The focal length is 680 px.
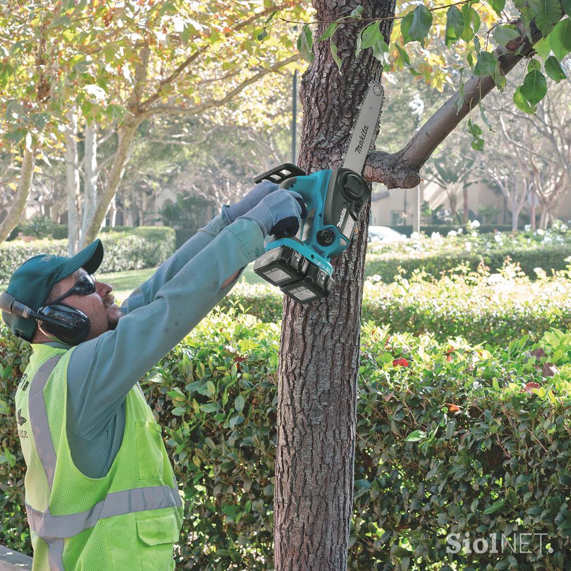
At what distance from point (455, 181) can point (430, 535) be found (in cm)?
4612

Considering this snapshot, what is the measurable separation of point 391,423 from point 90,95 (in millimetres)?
4071

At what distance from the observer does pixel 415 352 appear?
3486mm

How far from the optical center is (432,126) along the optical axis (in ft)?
7.54

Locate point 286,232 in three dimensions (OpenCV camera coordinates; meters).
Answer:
(0.00, -0.14, 1.85)

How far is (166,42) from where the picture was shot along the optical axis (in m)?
5.23

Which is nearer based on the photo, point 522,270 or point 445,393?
point 445,393

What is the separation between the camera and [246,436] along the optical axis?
321 centimetres

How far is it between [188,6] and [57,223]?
109 feet

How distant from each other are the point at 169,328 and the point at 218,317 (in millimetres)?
3460

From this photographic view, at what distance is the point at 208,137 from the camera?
27.5 meters

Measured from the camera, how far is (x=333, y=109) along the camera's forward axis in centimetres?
242

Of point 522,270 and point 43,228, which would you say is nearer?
point 522,270

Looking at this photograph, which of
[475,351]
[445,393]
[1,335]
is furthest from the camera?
[1,335]

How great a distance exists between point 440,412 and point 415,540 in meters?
0.55

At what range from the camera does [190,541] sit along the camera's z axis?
11.6 feet

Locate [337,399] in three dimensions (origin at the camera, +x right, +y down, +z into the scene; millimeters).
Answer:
(191, 421, 2514)

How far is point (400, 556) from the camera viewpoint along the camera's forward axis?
115 inches

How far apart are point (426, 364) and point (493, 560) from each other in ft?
2.96

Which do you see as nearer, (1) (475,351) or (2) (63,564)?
(2) (63,564)

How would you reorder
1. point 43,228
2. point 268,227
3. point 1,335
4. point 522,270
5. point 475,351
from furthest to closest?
point 43,228, point 522,270, point 1,335, point 475,351, point 268,227

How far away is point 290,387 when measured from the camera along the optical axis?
8.34 feet

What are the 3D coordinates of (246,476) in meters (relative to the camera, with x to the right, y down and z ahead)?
(-0.18, 0.91, 3.23)
